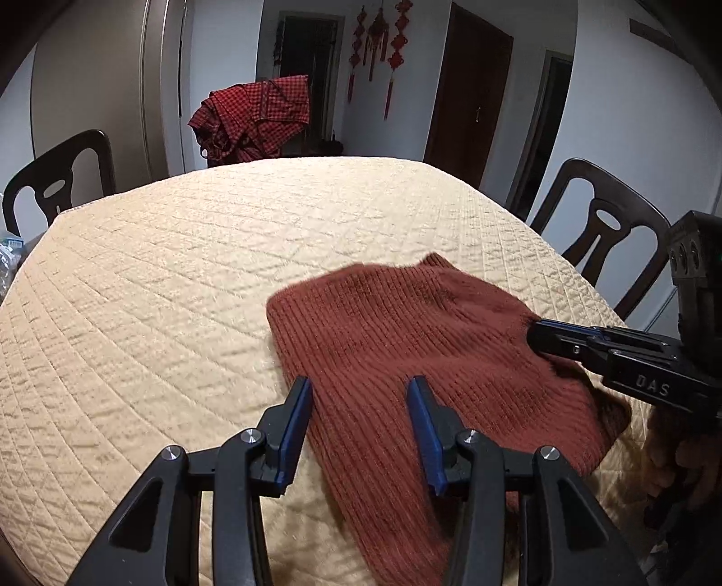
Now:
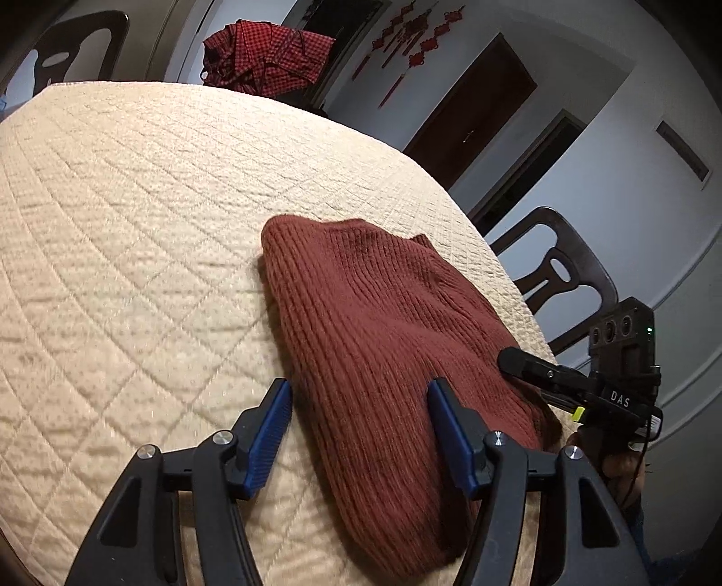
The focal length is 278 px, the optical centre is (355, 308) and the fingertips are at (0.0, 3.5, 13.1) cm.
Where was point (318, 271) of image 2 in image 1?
[320, 333]
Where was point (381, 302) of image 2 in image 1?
[389, 343]
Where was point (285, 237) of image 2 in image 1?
[286, 311]
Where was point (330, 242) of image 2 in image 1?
[330, 295]
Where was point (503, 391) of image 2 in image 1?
[543, 396]
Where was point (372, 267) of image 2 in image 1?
[378, 307]
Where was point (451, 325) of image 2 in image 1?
[470, 343]
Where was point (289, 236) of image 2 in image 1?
[288, 309]
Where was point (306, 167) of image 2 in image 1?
[311, 219]
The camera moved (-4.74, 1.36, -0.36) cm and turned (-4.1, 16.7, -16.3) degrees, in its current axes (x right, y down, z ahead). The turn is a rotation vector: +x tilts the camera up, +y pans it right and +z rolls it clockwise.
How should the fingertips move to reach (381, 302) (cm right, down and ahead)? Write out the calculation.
Match in image 1: (389, 343)
Lens distortion: small
With the camera's turn undone = (389, 343) rotated by (4.1, -16.7, 16.3) degrees = (300, 320)
Disparity in x = 300 − 381 = -81 px
Pixels from centre = 300 − 355 = -55 px
Depth = (focal length × move right − pixels from centre × move ahead) ÷ disparity = (278 × (-4.74) − (-55) × (-0.36)) ÷ (-81) = (-1317.72 − 19.8) ÷ (-81) = -1337.52 ÷ (-81) = 16.5 cm
Right of the camera = (x − centre x) × depth ÷ focal length = (381 − 355) × 16.5 ÷ 278 = 1.5 cm
Down from the camera = (y − centre y) × depth ÷ focal length = (302 − 308) × 16.5 ÷ 278 = -0.4 cm
Offset = (right, down, depth) − fingertips = (1.5, -0.4, 16.5) − (0.0, 3.5, 13.1) = (1.5, -3.9, 3.4) cm
Would closing now pinch that exact spot? no
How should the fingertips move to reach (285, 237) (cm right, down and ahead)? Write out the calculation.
Match in image 1: (286, 311)
Lens distortion: small
With the camera's turn undone = (286, 311) rotated by (4.1, -16.7, 16.3) degrees = (196, 256)
Disparity in x = 196 − 285 = -89 px
Pixels from centre = 196 − 355 = -159 px
Depth = (focal length × move right − pixels from centre × move ahead) ÷ disparity = (278 × (-4.74) − (-159) × (-0.36)) ÷ (-89) = (-1317.72 − 57.24) ÷ (-89) = -1374.96 ÷ (-89) = 15.4 cm
Right of the camera ≈ -4.1 cm
Down from the camera ≈ -4.1 cm
Offset = (right, down, depth) − fingertips = (-4.1, -4.1, 15.4) − (0.0, 3.5, 13.1) = (-4.1, -7.6, 2.3) cm
Would closing now pinch that exact spot? no
